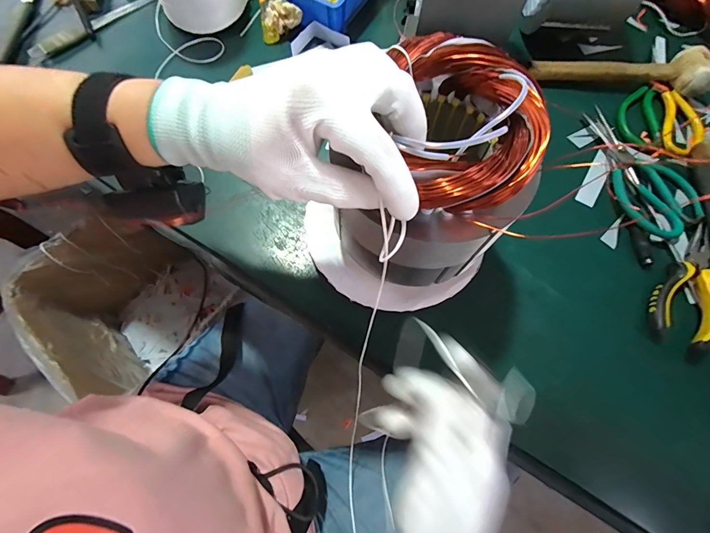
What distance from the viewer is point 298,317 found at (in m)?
0.394

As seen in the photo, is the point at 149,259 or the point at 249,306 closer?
the point at 249,306

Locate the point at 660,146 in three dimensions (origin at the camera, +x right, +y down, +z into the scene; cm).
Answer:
(39.6, -15.6, 45.4)

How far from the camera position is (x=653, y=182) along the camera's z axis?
16.93 inches

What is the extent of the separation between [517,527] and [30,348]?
1262mm

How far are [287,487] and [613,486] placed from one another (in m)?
0.336

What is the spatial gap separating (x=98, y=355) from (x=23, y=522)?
2.468 feet

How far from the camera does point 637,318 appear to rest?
374mm

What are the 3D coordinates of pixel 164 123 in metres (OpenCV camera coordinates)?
(-0.116, -0.087, 0.214)

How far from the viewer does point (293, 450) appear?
1.453 feet

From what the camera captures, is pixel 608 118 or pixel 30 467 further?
pixel 608 118

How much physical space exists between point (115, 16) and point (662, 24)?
81.6 centimetres

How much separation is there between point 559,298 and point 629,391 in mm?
115

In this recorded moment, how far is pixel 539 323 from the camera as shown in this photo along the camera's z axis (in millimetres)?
373

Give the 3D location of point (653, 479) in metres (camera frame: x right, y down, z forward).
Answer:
(0.285, 0.203, 0.334)

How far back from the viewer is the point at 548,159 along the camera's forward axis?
0.459m

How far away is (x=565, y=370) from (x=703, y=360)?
0.144 metres

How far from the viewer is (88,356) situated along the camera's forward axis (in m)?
0.750

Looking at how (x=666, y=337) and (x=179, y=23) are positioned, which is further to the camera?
(x=179, y=23)

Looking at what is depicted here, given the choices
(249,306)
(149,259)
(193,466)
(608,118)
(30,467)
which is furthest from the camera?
(149,259)

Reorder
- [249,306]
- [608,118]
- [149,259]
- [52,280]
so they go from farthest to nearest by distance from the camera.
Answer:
1. [149,259]
2. [52,280]
3. [249,306]
4. [608,118]

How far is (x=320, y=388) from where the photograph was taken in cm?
113.9

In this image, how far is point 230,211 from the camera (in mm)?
409
